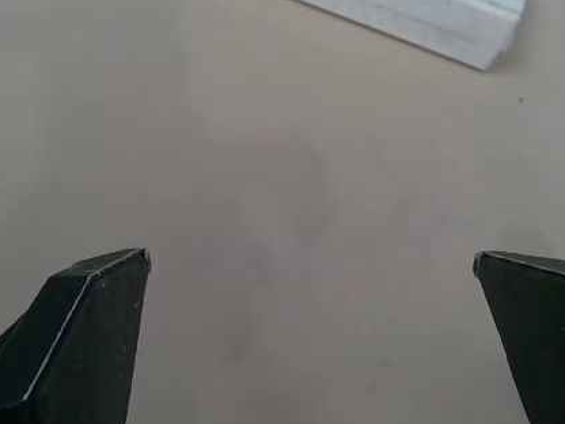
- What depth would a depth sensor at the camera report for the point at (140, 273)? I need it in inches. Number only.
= 3.9
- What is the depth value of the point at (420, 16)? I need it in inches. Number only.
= 9.2
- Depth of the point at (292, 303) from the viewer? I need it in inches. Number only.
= 6.8
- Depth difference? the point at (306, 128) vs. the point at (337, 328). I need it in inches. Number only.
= 1.6
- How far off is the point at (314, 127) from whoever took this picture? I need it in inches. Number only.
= 8.3
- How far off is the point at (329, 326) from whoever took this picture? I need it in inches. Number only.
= 6.7
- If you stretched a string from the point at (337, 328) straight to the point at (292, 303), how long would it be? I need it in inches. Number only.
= 0.6
